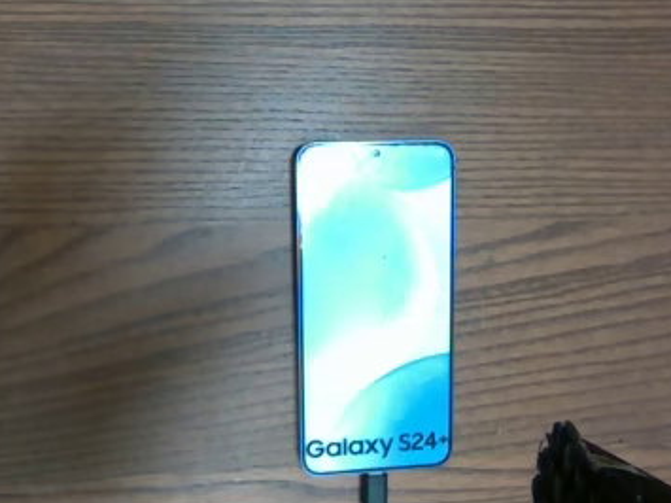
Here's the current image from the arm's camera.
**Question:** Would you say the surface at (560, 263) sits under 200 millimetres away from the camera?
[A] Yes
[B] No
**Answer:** [B] No

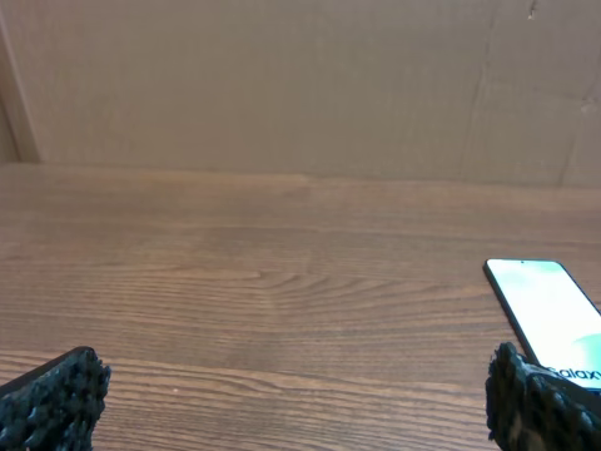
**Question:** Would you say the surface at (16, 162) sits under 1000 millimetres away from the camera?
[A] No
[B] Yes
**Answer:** [B] Yes

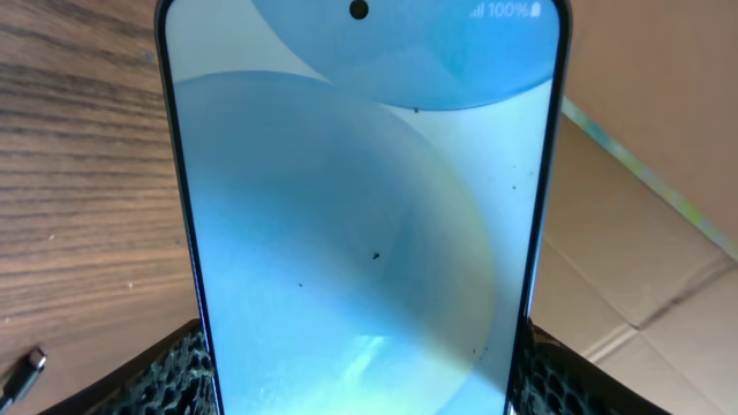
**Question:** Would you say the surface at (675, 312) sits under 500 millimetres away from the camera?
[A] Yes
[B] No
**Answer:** [B] No

